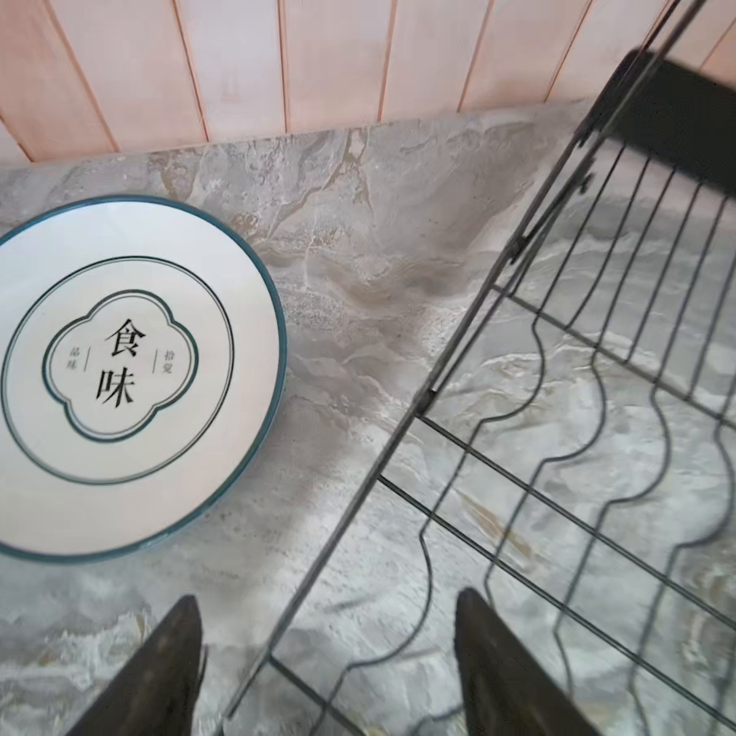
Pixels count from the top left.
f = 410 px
**Question:** Please indicate whether the black dish rack at (652, 463) is to the right or left of the gripper jaws in the image.
a: right
b: left
**Answer:** a

**Question:** Tell me whether the cream plate at (100, 359) is left or right of the black dish rack at (652, 463) in the image.
a: right
b: left
**Answer:** b

